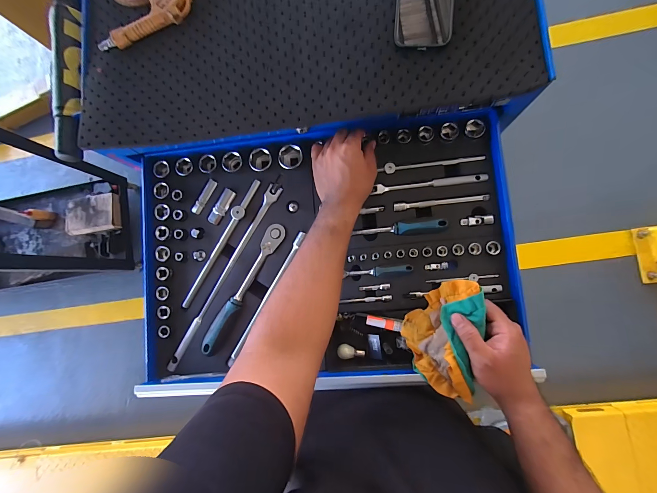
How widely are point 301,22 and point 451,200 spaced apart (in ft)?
1.160

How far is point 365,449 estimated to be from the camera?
28.5 centimetres

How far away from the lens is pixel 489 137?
1.543 ft

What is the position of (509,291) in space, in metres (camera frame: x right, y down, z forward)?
(0.268, 0.067, 0.444)

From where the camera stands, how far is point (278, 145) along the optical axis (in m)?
0.511

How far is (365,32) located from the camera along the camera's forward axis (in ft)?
1.409

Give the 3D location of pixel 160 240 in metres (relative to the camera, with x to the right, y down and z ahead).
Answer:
(-0.291, -0.010, 0.518)

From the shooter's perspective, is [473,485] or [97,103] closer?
[473,485]

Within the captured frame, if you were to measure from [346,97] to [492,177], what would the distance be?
256mm

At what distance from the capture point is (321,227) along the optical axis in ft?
1.349

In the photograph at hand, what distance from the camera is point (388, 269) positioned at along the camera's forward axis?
0.470m

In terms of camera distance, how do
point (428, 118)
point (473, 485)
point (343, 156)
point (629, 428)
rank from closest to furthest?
point (473, 485) → point (343, 156) → point (428, 118) → point (629, 428)

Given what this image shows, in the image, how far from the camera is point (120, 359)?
5.104 ft

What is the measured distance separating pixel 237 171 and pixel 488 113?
1.373ft

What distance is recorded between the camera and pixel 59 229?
1.601 m

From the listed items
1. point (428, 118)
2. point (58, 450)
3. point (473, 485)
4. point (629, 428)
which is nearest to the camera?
point (473, 485)

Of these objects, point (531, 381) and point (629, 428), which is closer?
point (531, 381)

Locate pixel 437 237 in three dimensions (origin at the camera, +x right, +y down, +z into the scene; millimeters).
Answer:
(168, -14, 461)

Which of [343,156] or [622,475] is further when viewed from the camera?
[622,475]

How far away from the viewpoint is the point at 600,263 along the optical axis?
1449 mm

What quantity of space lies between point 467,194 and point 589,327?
5.566ft

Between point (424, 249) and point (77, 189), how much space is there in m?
2.036

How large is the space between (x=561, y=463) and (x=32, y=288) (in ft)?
7.359
